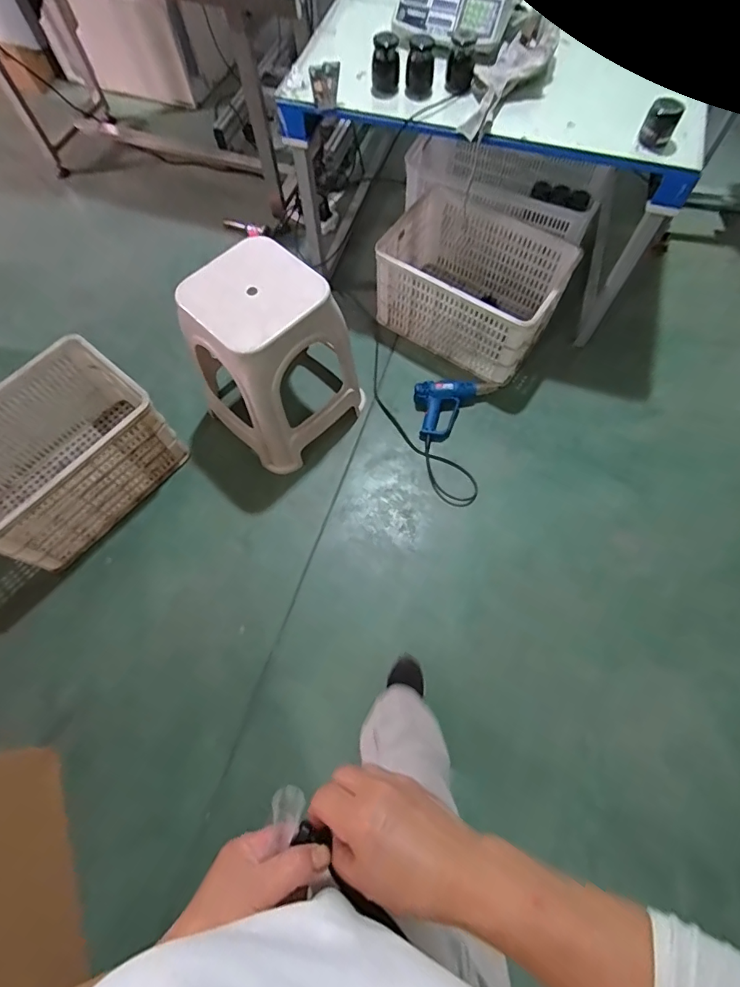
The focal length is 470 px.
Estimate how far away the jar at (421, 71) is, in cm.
111.4
